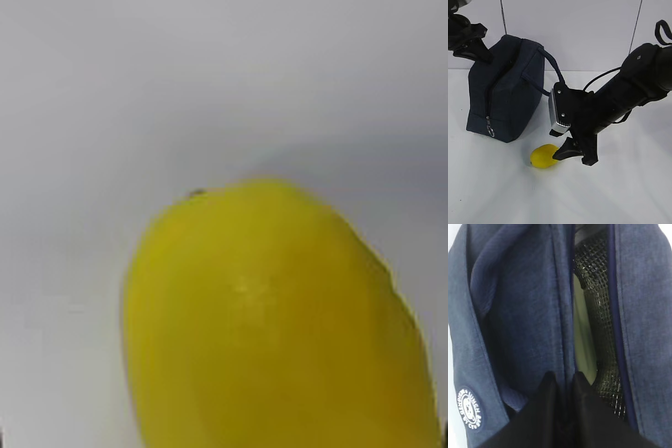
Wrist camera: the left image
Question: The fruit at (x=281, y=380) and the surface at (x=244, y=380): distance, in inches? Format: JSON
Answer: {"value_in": 0.2}

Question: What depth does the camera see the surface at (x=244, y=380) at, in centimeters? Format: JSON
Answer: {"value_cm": 16.8}

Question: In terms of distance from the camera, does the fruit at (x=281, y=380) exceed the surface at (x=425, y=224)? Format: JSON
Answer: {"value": false}

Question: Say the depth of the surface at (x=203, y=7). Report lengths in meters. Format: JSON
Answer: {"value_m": 0.242}

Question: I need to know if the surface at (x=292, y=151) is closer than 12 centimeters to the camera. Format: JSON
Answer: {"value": false}

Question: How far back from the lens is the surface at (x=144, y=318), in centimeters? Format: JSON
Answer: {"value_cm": 18.6}

